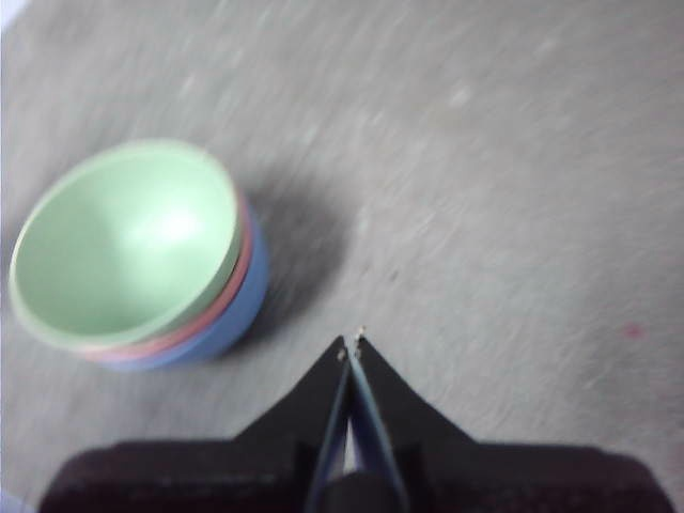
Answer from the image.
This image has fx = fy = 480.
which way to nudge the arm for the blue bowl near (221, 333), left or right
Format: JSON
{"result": "left"}
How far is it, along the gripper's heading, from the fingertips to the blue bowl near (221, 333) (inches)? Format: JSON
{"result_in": 6.3}
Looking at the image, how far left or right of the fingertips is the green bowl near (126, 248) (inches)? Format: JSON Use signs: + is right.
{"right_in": -6.9}
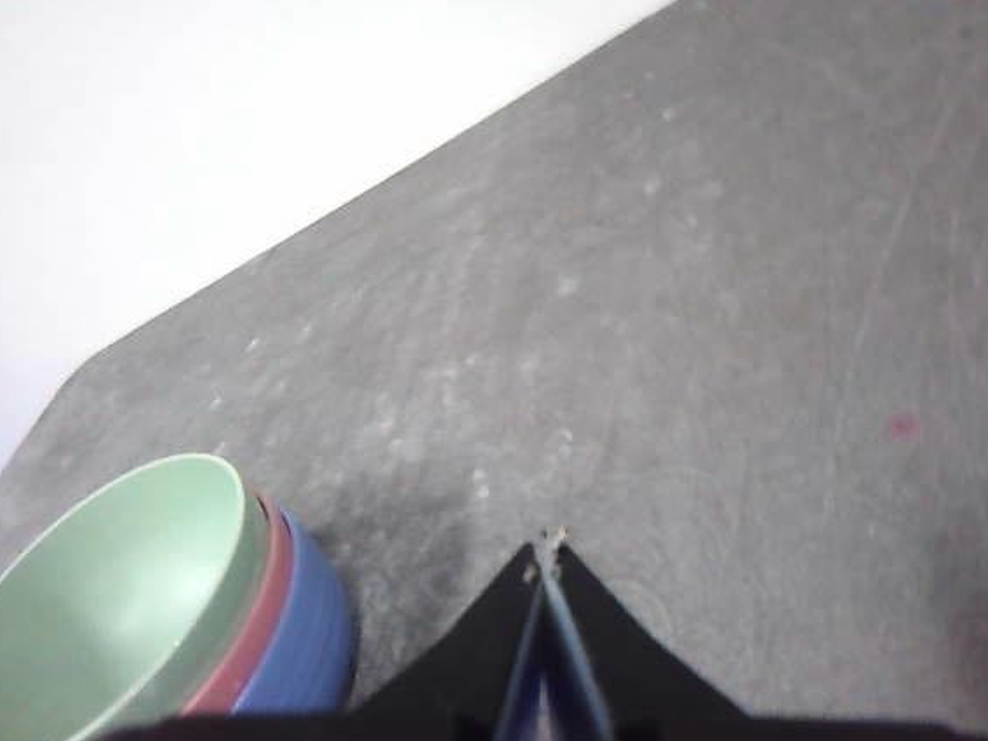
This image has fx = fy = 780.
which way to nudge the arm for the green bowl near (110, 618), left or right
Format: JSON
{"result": "left"}
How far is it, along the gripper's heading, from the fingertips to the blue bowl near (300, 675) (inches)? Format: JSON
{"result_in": 5.5}
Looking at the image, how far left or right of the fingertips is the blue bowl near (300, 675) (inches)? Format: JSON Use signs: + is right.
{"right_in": -3.8}
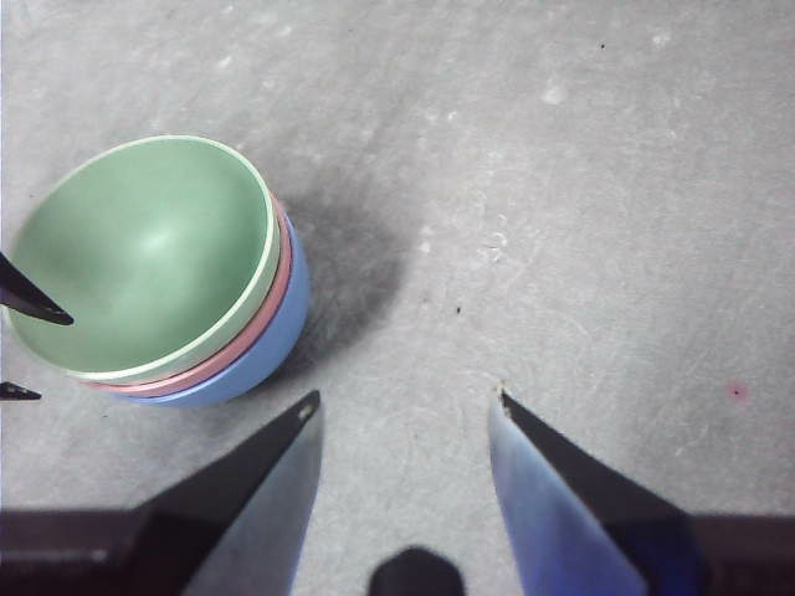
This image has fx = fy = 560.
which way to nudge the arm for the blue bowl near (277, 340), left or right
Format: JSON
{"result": "left"}
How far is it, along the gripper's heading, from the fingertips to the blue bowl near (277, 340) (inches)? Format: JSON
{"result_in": 6.8}
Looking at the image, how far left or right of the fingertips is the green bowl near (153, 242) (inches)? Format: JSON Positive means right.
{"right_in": -6.6}
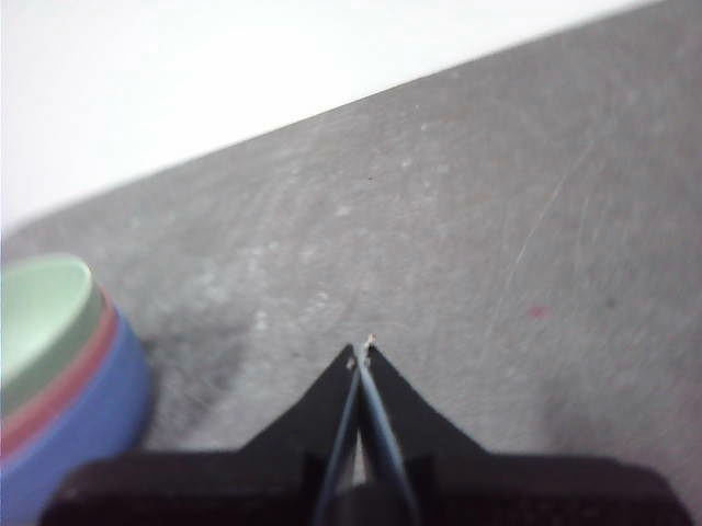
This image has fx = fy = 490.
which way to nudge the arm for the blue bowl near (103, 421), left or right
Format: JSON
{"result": "left"}
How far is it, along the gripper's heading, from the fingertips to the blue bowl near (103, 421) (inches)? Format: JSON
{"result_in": 4.4}
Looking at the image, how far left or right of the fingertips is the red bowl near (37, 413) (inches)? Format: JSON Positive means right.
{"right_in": -6.3}
